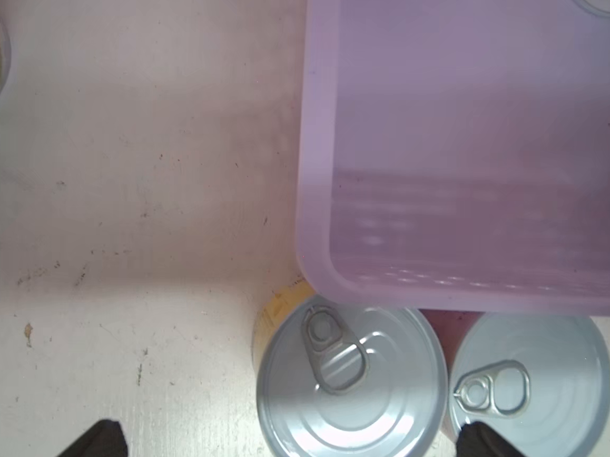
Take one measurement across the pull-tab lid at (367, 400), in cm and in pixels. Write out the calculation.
True size ≈ 7.7 cm
Edge pixels: (257, 385), (444, 411)
Apparent size = √((444 - 257)² + (411 - 385)²) = 189 px
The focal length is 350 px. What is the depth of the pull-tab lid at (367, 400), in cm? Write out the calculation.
Depth = focal length × true size / apparent size = 350 × 7.7 / 189 = 14.3 cm
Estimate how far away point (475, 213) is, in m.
0.21
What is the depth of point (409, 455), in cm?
14.3
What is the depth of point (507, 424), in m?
0.14
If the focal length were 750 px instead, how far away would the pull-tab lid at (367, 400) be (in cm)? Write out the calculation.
Depth = focal length × true size / apparent size = 750 × 7.7 / 189 = 30.6 cm
